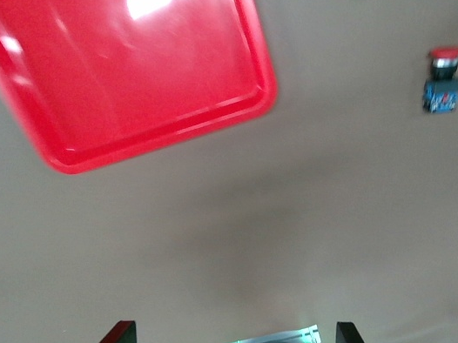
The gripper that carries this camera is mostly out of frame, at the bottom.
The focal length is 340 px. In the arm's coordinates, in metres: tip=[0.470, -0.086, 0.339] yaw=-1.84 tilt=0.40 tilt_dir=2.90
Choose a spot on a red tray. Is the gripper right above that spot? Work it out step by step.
Red tray: pixel (110, 75)
Spot straight below the gripper: (246, 130)
Gap right in the picture: about -0.174 m
Gap up in the picture: about 0.079 m
Picture right, in the arm's axes = (cos(yaw), sin(yaw)) = (cos(-1.84), sin(-1.84)) = (-0.266, -0.964)
Picture up, in the arm's axes = (-sin(yaw), cos(yaw)) = (0.964, -0.266)
Move = gap right * picture right + gap up * picture up = -0.174 * (-0.266, -0.964) + 0.079 * (0.964, -0.266) = (0.122, 0.147) m
Goal = tip + move = (0.470, -0.086) + (0.122, 0.147) = (0.592, 0.061) m
Distance to move = sqrt(0.122^2 + 0.147^2) = 0.191 m
Lined up (within 0.02 m)? 0.191 >= 0.02, so no
